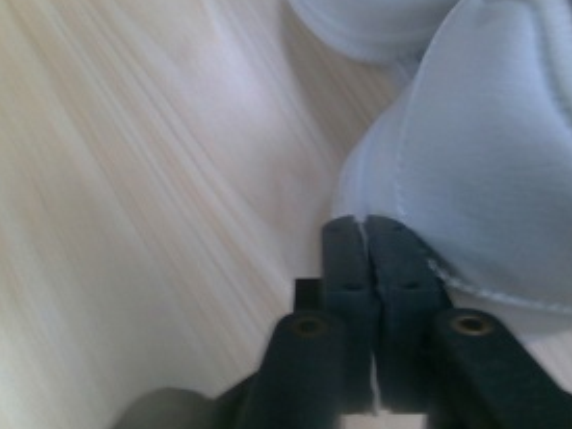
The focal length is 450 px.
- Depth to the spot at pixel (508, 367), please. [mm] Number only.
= 59
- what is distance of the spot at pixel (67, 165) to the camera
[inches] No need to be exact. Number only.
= 7
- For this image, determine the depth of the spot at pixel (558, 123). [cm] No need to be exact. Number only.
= 7
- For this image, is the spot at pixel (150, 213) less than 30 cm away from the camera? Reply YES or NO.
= YES
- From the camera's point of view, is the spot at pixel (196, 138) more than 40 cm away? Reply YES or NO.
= NO
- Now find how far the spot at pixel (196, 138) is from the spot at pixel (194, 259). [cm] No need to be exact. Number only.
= 5
